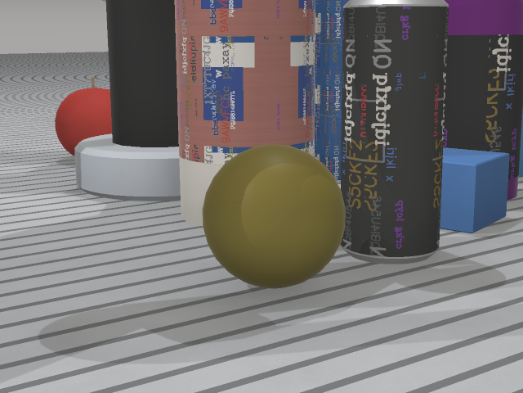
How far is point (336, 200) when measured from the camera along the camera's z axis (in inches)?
13.70

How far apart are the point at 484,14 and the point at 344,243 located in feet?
0.684

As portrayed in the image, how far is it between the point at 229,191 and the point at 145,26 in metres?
0.259

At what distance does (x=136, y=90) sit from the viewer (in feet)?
1.876

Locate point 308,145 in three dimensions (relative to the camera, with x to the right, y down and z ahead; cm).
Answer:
(2.9, -3.2, 48.9)

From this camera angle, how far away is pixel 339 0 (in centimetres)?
60.3

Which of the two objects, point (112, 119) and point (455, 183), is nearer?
point (455, 183)

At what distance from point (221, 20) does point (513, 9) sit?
0.206 m

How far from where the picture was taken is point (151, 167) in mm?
552

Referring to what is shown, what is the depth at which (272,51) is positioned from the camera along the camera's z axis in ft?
1.501

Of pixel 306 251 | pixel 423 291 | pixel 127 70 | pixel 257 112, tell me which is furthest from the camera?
pixel 127 70

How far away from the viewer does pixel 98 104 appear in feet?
2.319

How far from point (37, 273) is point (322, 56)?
314mm

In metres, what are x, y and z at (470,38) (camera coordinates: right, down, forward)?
(0.141, -0.106, 0.527)

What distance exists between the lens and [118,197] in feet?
1.850

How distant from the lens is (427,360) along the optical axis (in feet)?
0.935
